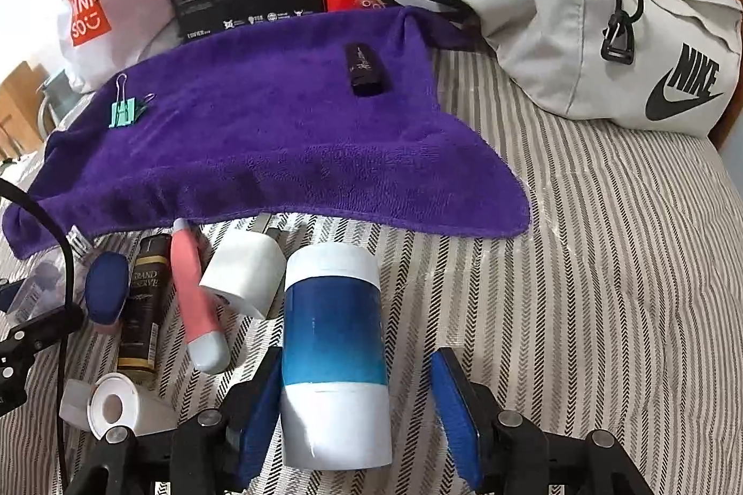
If a zoomed-in crop is centered on the dark bottle at x=145, y=313 and I want it on the blue-and-white canister at x=337, y=361 instead, which way do I slide the crop, left or right? Return JSON.
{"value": "right"}
Would a robot that believes the pink tube at x=193, y=292 is further right than the blue-and-white canister at x=337, y=361 in this view be mistaken? Return JSON.
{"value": "yes"}
Looking at a transparency of this image from the side where it reads correctly, is the dark bottle at x=145, y=313 to the left or right? Return JSON.
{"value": "left"}
